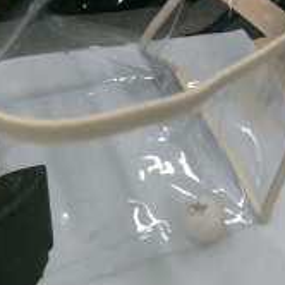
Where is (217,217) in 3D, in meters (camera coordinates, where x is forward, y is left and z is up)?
(0.308, -0.063, -0.063)

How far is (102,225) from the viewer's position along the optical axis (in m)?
0.33

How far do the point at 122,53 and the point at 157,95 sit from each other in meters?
0.07

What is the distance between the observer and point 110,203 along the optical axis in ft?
1.13

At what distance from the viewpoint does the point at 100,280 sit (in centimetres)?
30.1

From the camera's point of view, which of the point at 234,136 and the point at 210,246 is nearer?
the point at 210,246

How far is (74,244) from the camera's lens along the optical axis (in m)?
0.32

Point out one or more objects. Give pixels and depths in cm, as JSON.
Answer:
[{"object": "white ball", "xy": [201, 218], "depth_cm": 31.1}]

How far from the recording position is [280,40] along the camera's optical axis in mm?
174

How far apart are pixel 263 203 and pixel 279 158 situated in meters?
0.07

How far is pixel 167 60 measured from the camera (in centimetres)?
43.2

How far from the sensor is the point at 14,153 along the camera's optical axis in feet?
1.20

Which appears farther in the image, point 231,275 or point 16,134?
point 231,275

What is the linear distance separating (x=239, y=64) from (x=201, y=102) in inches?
1.09

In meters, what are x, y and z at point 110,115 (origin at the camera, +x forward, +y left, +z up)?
(0.127, 0.010, 0.009)

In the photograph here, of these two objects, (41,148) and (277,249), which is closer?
(277,249)

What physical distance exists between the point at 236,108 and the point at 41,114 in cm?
21.6

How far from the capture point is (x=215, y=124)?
0.41 m
